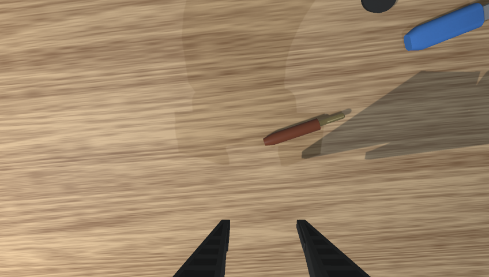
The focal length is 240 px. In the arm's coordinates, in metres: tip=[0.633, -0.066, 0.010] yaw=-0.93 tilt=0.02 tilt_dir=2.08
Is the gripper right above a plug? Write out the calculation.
Plug: pixel (300, 130)
Where the gripper would land: (260, 179)
Offset right in the image ≈ 0.026 m
Offset up in the image ≈ 0.043 m
Image right, in the arm's axes = (cos(yaw), sin(yaw)) = (cos(-0.93), sin(-0.93)) = (0.598, -0.802)
Image up, in the arm's axes = (-sin(yaw), cos(yaw)) = (0.802, 0.598)
Move = offset right * image right + offset up * image up = 0.026 * (0.598, -0.802) + 0.043 * (0.802, 0.598) = (0.050, 0.005) m
Target = tip + move = (0.633, -0.066) + (0.050, 0.005) = (0.683, -0.061) m
Length of the move = sqrt(0.050^2 + 0.005^2) = 0.050 m
Lined up (within 0.02 m)? 0.050 >= 0.02, so no
